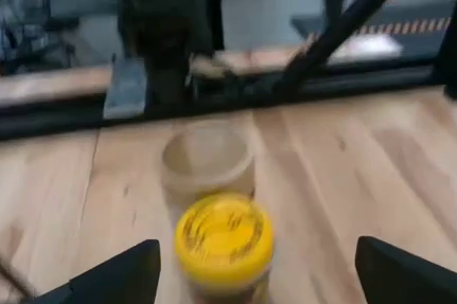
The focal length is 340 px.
How far does the hand need to go straight ahead to be even with the yellow-lidded jar at (x=223, y=234)?
approx. 4.8 centimetres
How far across, left or right, is the yellow-lidded jar at (x=223, y=234) from the jaws?
1.4 centimetres left
